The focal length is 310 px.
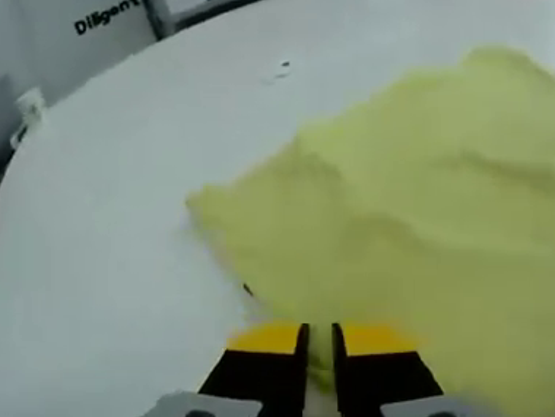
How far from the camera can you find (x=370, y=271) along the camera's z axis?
0.136 meters

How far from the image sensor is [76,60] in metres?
1.772

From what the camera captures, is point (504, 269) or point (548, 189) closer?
point (504, 269)

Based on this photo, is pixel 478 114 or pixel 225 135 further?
pixel 225 135

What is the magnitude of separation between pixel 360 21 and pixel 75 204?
1.607ft

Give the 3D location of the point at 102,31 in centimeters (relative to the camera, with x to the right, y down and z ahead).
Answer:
(-137.0, -124.7, 177.3)

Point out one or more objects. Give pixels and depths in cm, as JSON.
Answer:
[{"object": "white round table", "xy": [116, 227], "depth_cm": 21.9}, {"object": "pale yellow garment", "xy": [466, 198], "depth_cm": 15.0}]

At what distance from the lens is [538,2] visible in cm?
47.2

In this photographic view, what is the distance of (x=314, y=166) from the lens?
0.634ft

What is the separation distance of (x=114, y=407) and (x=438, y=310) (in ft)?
0.553

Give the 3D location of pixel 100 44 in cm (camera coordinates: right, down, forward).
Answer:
(-139.1, -115.6, 181.3)

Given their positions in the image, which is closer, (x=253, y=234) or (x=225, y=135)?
(x=253, y=234)

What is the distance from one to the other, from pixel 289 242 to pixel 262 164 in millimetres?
76

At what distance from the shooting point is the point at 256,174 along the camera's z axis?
210 mm

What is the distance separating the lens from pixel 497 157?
16.3cm

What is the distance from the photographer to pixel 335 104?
10.11 inches

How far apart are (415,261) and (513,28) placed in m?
0.483

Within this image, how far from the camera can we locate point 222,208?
19.6cm
